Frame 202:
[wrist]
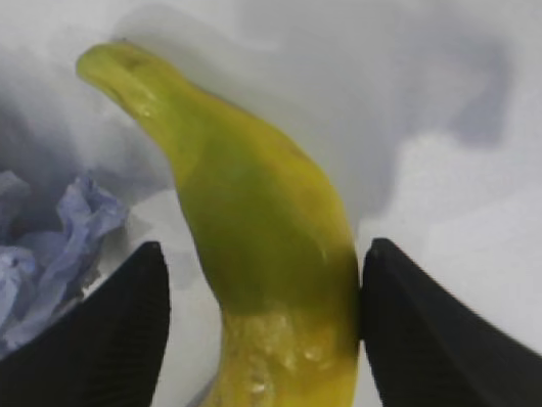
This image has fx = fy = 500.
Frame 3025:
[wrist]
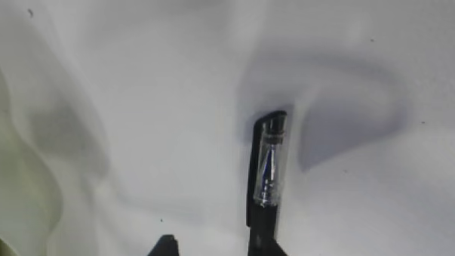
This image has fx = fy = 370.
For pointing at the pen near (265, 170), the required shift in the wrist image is up.
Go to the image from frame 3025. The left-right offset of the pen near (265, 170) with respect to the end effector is 2 centimeters right.
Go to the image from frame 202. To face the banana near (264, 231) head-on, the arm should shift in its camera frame up.
